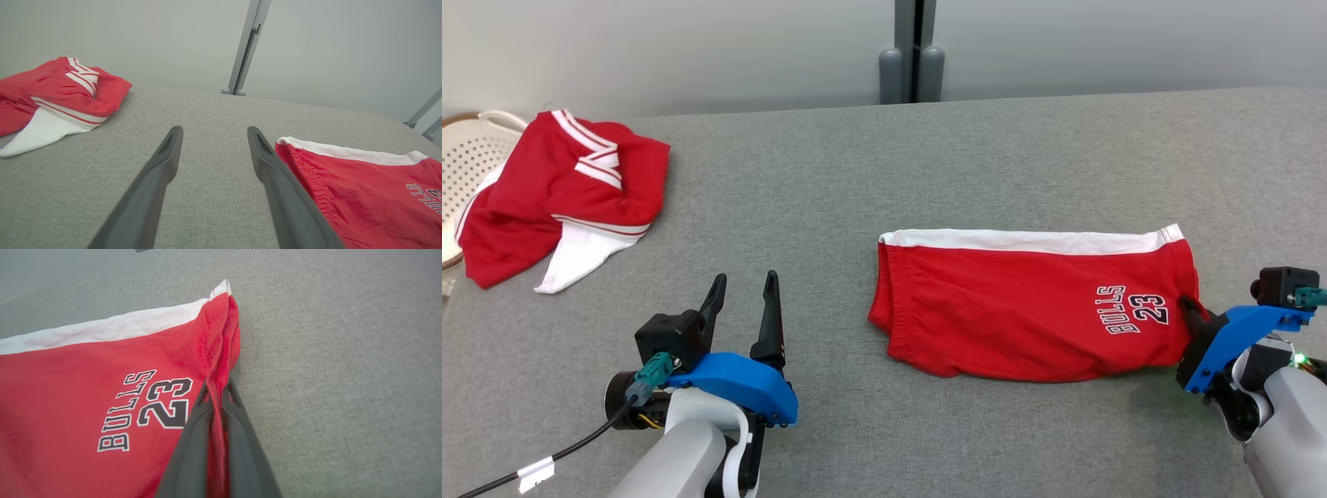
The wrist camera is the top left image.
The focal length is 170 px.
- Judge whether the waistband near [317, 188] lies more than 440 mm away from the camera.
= no
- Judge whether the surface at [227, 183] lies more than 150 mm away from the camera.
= yes
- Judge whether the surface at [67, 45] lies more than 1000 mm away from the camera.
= no
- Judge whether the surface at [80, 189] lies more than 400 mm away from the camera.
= no
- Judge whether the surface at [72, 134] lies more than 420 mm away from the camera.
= no
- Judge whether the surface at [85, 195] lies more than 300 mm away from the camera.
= no
